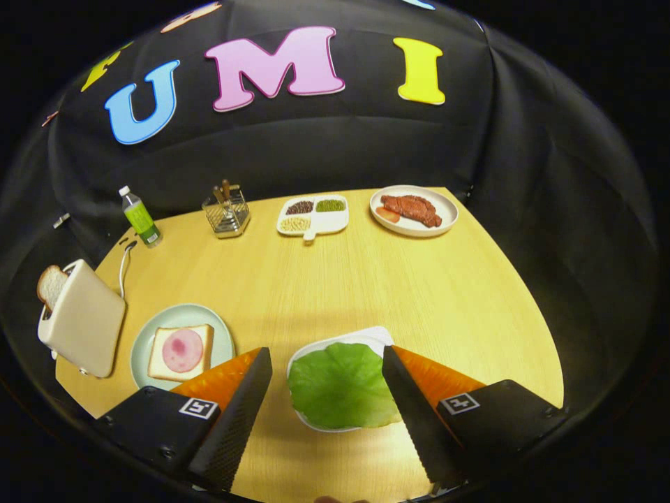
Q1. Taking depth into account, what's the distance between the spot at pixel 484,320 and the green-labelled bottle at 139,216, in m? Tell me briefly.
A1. ~0.821 m

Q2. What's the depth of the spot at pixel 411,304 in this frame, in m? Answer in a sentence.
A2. Its depth is about 0.331 m.

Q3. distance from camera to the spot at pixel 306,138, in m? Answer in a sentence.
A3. The spot at pixel 306,138 sits about 0.585 m away.

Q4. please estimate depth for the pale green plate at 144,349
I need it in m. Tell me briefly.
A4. 0.242 m, roughly.

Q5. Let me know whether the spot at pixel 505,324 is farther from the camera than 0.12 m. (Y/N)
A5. Y.

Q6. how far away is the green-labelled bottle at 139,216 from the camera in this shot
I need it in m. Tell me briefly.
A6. Looks like 0.453 m.

